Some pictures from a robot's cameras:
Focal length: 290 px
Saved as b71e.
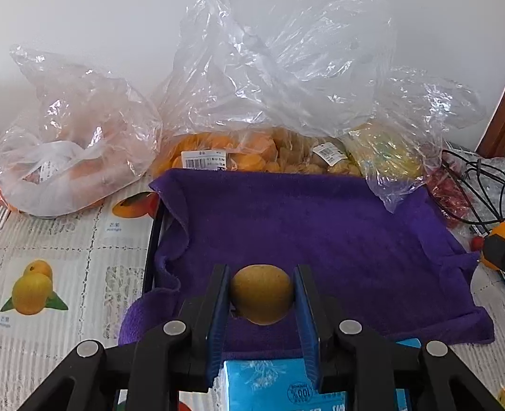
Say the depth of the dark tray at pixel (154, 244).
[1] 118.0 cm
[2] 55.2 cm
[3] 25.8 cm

[3] 25.8 cm

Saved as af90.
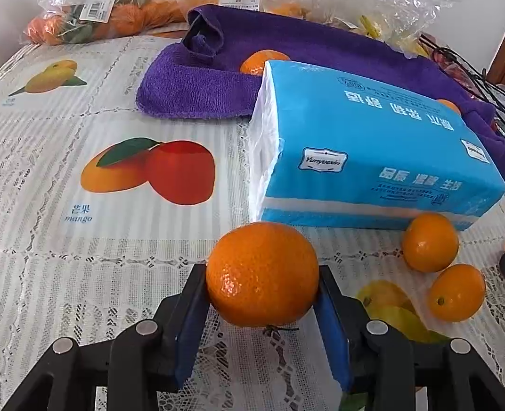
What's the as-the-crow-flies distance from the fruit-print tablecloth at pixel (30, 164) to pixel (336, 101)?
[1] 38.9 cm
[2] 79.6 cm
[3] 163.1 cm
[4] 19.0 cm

[4] 19.0 cm

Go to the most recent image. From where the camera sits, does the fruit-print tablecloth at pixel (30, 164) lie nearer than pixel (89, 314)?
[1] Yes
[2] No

[2] No

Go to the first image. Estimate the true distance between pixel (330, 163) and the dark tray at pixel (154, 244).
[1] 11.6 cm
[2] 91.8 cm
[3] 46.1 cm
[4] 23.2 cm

[4] 23.2 cm

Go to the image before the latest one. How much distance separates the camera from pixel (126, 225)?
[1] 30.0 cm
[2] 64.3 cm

[1] 30.0 cm

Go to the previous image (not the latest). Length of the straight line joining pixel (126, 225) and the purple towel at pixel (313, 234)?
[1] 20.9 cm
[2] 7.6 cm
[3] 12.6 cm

[1] 20.9 cm

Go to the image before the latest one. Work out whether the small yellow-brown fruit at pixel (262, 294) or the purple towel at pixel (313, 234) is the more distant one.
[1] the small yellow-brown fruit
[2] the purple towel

[2] the purple towel

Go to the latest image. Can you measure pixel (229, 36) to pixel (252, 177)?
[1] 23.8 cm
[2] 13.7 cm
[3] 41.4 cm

[1] 23.8 cm

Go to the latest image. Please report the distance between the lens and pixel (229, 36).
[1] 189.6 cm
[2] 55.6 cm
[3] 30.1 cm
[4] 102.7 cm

[3] 30.1 cm

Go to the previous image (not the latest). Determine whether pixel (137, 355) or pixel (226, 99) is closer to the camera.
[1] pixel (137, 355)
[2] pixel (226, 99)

[1] pixel (137, 355)

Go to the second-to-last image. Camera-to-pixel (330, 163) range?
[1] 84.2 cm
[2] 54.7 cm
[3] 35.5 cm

[3] 35.5 cm

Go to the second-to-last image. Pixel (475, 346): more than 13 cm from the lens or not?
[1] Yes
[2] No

[1] Yes

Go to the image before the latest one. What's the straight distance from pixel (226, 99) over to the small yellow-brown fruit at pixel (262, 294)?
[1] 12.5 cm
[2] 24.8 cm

[1] 12.5 cm

